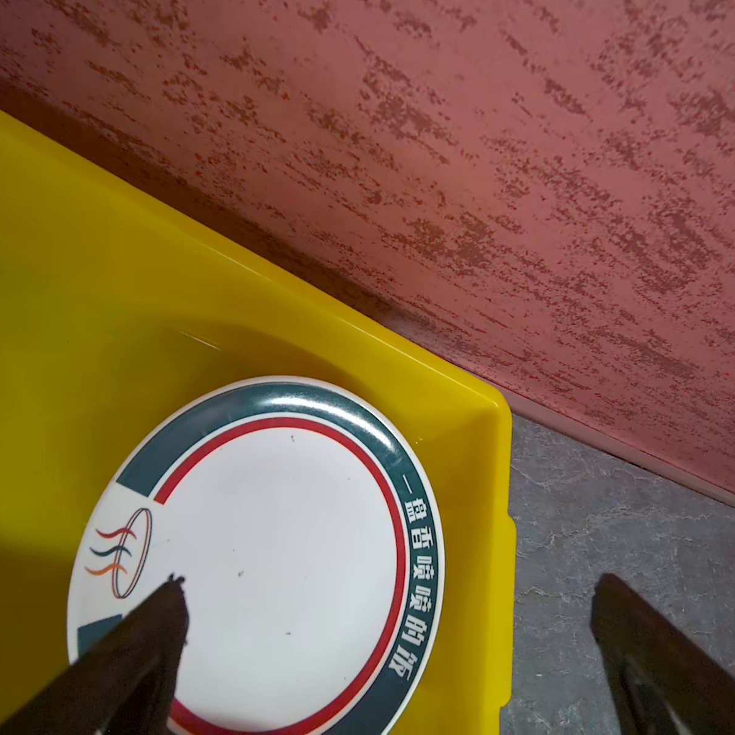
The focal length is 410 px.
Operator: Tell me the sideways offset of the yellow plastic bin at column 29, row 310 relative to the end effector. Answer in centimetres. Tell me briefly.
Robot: About 21.0 centimeters left, I think.
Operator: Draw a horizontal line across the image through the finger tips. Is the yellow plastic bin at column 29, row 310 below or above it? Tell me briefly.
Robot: The yellow plastic bin at column 29, row 310 appears above the finger tips in the image.
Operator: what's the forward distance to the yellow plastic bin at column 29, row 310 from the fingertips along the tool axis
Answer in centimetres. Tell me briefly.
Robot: Around 17.3 centimeters forward.
